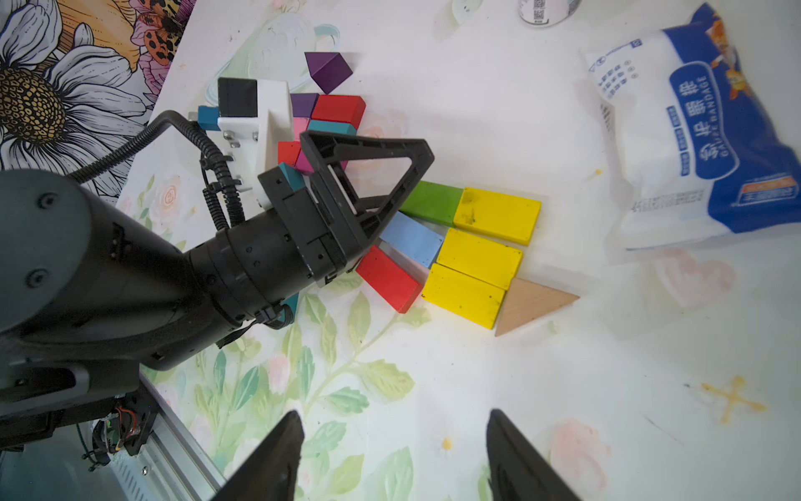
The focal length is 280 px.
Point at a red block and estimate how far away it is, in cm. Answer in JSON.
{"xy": [382, 274], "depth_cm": 25.6}
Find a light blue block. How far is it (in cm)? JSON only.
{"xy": [407, 235], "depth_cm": 25.2}
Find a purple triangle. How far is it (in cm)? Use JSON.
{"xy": [318, 59], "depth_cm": 32.4}
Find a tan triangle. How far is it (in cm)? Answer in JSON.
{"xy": [532, 299], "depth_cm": 19.2}
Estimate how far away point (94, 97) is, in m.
0.513
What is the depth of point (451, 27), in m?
0.288
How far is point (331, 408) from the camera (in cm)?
27.1
